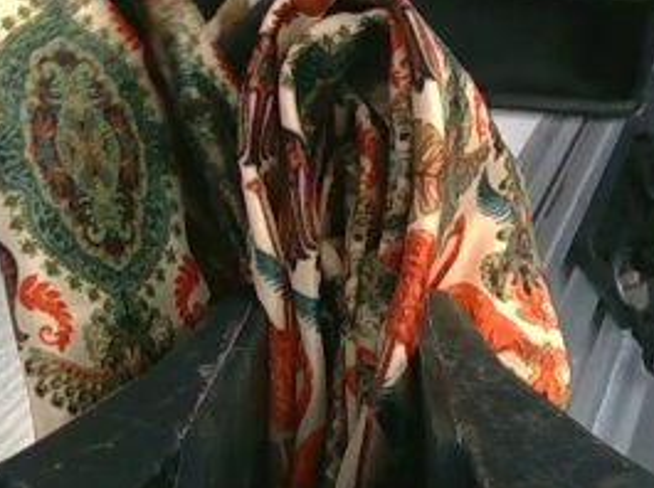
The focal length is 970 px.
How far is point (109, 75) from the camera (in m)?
0.14
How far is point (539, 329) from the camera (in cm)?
15.1
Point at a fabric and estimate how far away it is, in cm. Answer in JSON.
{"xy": [339, 181], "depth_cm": 13.5}
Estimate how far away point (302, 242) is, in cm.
12.9
